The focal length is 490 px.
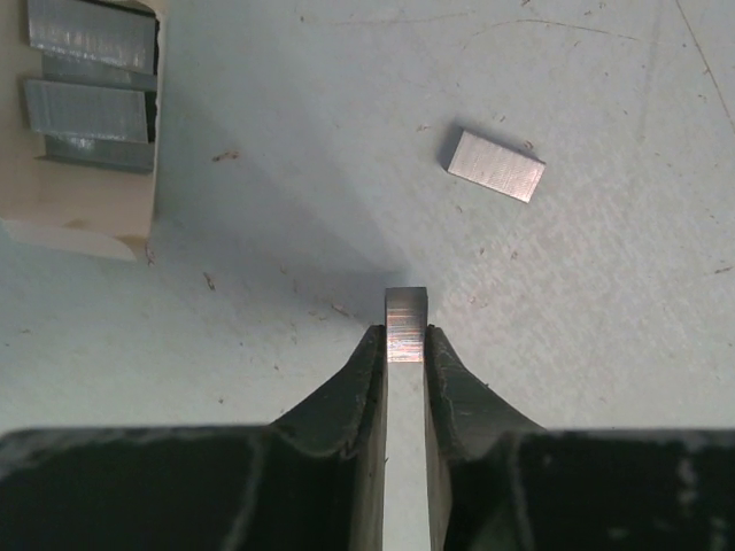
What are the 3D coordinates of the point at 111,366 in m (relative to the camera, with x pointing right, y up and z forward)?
(-0.078, -0.028, 0.159)

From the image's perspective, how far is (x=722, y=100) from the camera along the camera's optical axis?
13.7 cm

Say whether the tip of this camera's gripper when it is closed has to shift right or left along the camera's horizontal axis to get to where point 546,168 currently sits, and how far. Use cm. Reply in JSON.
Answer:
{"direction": "right", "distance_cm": 4.1}

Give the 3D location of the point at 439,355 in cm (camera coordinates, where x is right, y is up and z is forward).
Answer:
(1.7, -1.8, 11.3)

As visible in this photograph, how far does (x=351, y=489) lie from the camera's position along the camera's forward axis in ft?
0.164

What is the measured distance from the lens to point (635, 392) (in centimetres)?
17.6

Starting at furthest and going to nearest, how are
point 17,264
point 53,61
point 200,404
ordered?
point 200,404 > point 17,264 > point 53,61

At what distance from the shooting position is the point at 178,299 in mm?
152

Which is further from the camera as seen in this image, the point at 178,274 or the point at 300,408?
the point at 178,274

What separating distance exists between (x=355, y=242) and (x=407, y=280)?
0.020m

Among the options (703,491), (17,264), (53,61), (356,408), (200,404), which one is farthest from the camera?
(200,404)

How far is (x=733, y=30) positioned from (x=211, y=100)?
0.475ft

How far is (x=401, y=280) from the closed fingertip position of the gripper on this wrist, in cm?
1.7

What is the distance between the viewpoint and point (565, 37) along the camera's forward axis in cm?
12.8

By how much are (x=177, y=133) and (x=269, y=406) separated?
9.0cm

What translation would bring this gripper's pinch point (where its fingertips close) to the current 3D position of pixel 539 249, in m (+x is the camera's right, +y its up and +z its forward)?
(0.042, 0.026, 0.003)

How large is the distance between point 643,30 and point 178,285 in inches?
5.91

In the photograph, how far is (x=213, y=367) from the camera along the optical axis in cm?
16.1

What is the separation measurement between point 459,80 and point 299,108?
4.4 cm

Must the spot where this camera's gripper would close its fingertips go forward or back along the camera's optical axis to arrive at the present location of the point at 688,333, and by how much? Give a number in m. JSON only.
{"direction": "forward", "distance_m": 0.019}

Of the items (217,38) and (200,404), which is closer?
(217,38)

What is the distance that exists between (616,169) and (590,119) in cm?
1.8

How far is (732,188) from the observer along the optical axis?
5.80 inches

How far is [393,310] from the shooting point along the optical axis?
0.141 m

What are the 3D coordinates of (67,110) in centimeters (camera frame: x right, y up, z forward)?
(-7.1, 3.9, 12.4)

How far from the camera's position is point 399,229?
14.7cm

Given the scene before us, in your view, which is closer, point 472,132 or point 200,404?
point 472,132
